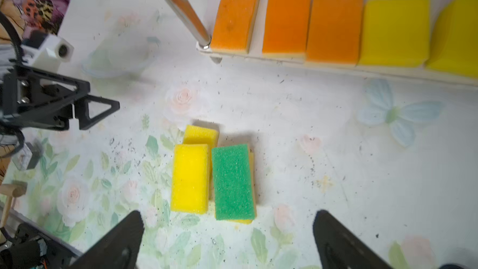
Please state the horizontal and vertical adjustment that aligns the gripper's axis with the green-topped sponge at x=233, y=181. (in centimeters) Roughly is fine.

right by 1, down by 15

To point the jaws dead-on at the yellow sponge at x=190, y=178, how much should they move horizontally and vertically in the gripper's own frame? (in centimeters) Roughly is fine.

left by 7, down by 16

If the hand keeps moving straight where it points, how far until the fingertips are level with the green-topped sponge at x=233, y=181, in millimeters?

171

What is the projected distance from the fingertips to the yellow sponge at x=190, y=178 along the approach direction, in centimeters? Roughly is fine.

19

